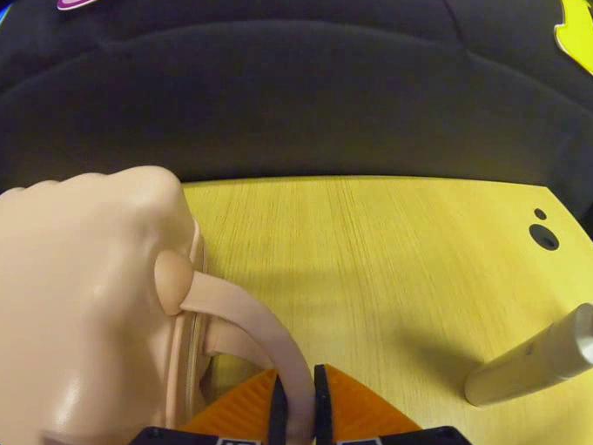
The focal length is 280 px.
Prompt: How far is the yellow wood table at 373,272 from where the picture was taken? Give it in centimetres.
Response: 27.9 centimetres

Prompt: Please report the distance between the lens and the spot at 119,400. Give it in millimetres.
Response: 74 millimetres

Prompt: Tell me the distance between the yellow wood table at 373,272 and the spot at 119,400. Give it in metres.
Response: 0.256 metres

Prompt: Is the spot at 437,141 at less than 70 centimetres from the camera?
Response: yes

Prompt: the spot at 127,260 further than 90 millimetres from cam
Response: yes

